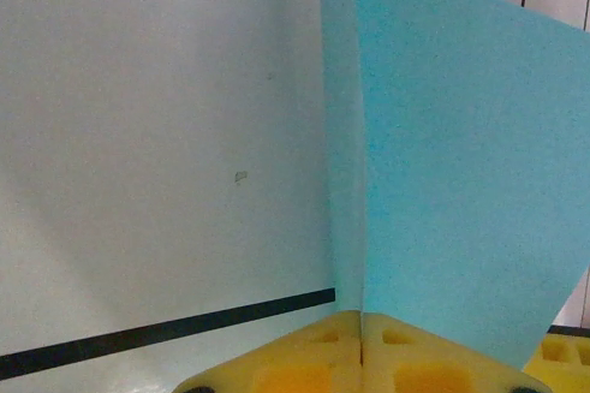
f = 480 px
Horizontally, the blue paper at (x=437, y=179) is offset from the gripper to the right.
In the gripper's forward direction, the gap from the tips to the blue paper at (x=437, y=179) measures 1.8 inches.
